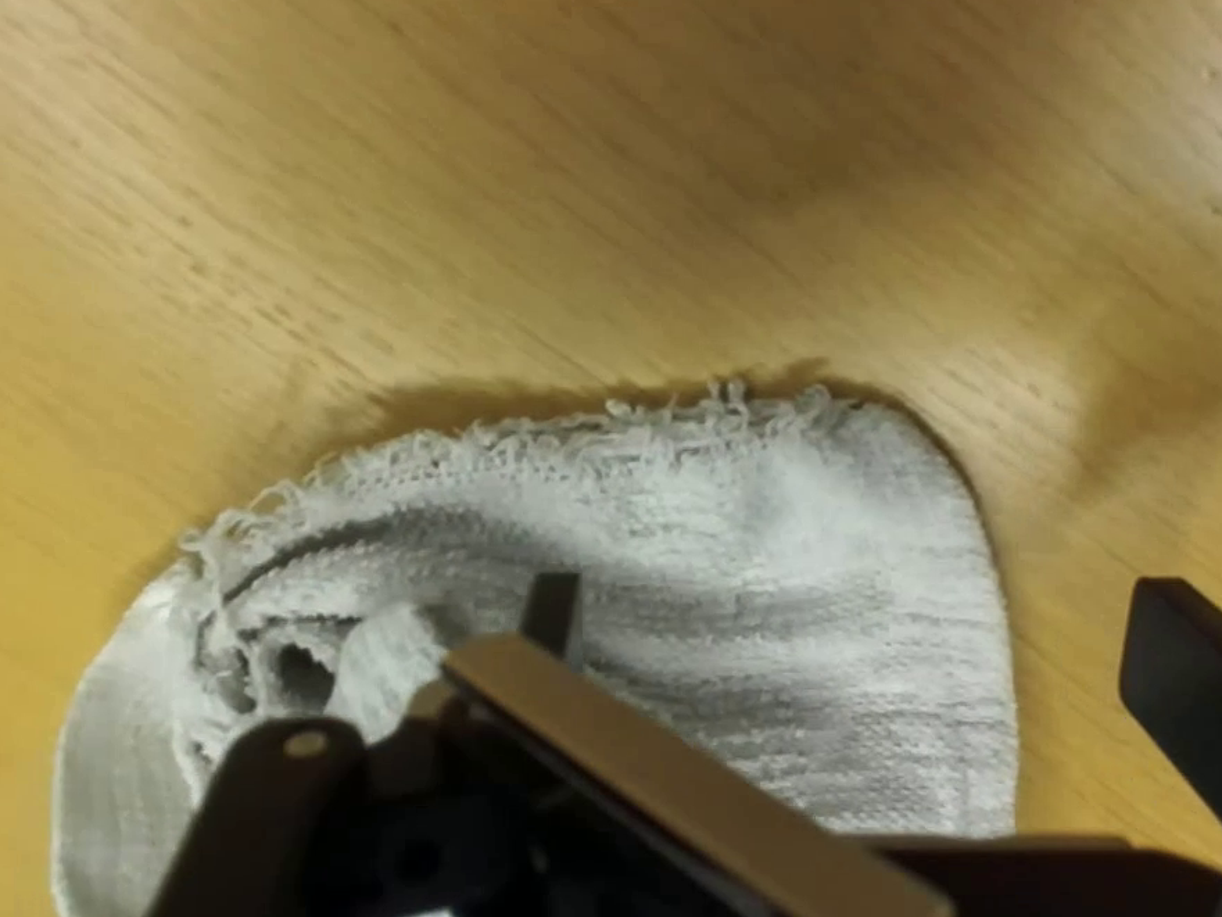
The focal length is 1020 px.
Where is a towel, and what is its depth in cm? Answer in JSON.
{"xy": [762, 522], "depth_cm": 19.4}
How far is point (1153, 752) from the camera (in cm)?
20.8
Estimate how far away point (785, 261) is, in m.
0.18
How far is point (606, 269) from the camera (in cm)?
18.4
